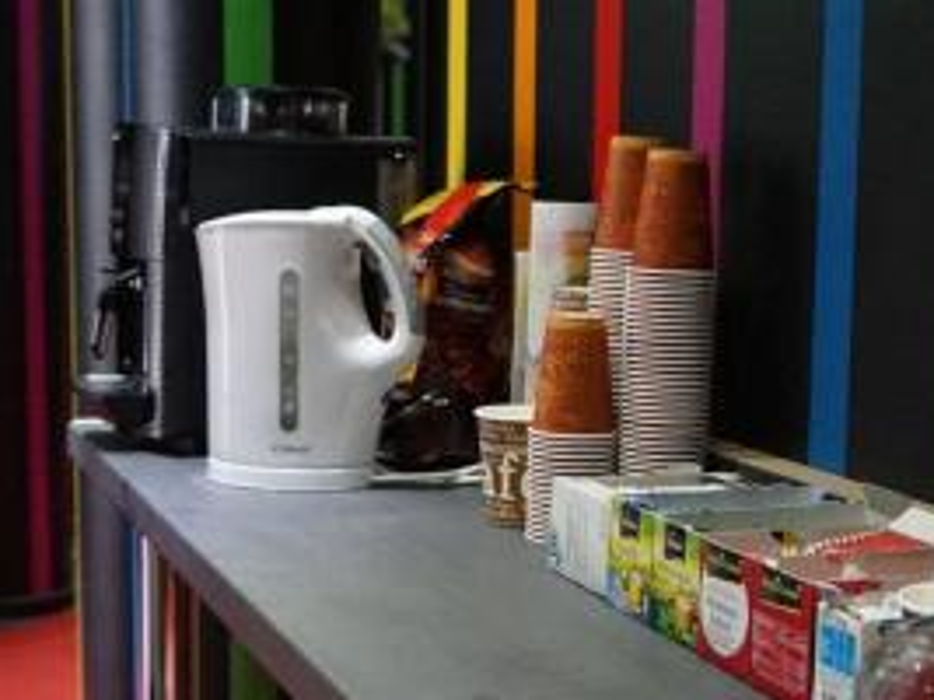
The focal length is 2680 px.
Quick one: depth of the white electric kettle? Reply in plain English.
Around 221 centimetres.
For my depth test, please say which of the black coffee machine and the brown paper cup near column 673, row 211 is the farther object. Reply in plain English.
The black coffee machine.
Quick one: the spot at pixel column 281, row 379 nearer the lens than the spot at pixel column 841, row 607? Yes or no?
No.
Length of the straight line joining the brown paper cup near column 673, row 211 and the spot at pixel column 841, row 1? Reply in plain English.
Roughly 20 centimetres.
